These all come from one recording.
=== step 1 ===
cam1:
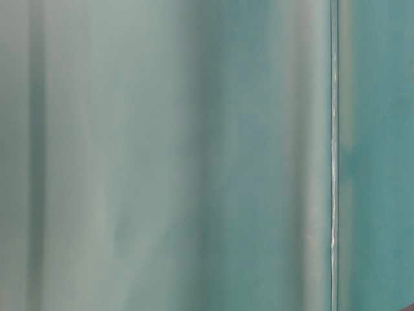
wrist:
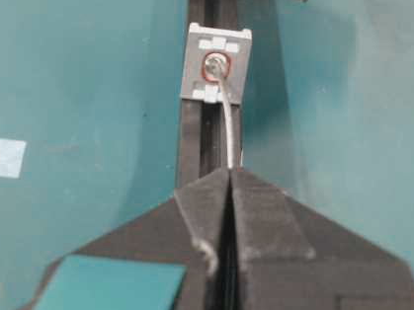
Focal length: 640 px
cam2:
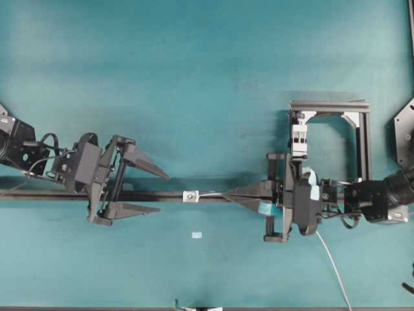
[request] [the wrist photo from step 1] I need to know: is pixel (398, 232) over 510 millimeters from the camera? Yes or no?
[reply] No
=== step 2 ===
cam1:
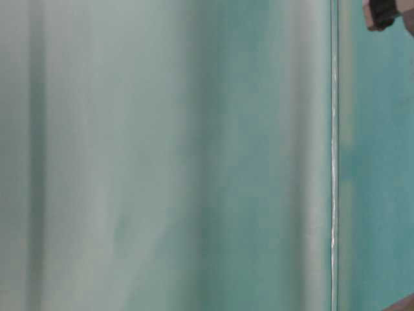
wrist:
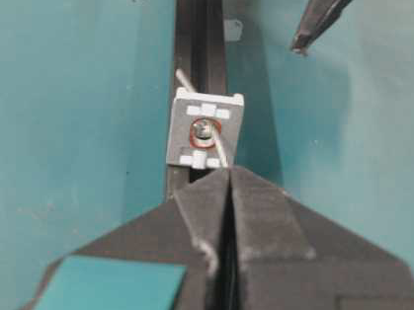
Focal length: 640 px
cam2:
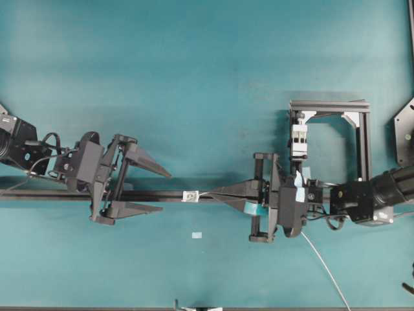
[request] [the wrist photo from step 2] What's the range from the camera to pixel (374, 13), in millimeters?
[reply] 343 millimeters
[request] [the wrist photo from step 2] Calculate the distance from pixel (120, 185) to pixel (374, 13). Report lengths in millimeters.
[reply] 185 millimeters
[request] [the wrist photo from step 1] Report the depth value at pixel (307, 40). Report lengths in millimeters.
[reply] 302 millimeters
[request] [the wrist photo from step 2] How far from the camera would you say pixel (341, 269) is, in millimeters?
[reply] 82 millimeters
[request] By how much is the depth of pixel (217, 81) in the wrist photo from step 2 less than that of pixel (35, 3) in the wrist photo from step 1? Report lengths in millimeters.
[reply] 70 millimeters
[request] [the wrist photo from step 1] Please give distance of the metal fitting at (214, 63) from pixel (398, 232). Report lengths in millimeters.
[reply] 92 millimeters
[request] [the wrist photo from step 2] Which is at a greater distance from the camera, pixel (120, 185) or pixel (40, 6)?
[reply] Pixel (40, 6)
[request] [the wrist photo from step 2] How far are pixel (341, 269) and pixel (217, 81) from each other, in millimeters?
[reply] 150 millimeters
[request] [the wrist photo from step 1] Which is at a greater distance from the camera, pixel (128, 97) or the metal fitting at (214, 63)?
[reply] Pixel (128, 97)
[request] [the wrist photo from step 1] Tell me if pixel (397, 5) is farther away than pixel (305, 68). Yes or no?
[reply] Yes
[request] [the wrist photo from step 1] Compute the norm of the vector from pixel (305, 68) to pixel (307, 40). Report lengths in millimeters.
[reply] 21 millimeters
